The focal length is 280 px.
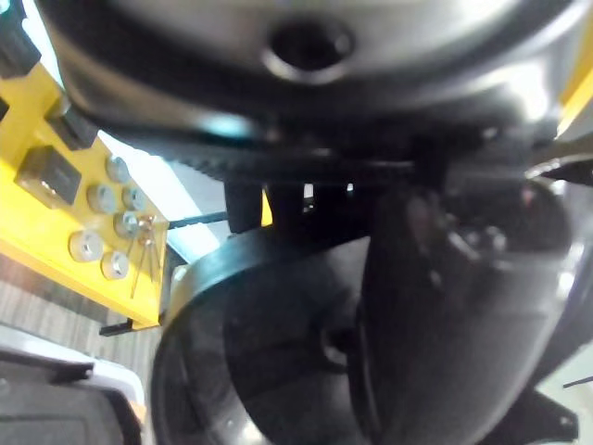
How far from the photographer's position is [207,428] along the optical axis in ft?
0.313

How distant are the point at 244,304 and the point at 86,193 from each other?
3.176 feet

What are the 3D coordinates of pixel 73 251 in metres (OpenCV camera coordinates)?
(-0.632, 0.037, 0.744)

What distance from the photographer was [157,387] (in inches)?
3.38

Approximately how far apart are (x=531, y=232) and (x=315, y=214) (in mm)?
57

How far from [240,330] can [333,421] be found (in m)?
0.050

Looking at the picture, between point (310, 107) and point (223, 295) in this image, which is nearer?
point (310, 107)

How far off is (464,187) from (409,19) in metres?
0.029

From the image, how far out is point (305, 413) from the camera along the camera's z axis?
10.3 centimetres

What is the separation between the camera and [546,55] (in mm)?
44

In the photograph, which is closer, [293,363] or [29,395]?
[293,363]

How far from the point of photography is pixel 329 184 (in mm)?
70

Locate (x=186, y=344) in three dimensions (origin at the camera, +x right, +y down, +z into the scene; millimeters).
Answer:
(-38, 33, 86)

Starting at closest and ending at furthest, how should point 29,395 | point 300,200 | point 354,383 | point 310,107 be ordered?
point 310,107 → point 354,383 → point 300,200 → point 29,395

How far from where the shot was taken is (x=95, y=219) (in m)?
0.833

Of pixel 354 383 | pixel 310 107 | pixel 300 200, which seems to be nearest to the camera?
pixel 310 107

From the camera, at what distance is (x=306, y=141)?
0.172ft

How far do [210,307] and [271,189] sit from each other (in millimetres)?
42

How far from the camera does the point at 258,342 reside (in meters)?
0.095

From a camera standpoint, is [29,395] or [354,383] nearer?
[354,383]

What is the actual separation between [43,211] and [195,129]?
88.1 cm

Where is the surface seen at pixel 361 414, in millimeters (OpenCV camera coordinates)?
(14, 47, 73)

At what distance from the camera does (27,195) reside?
634 millimetres
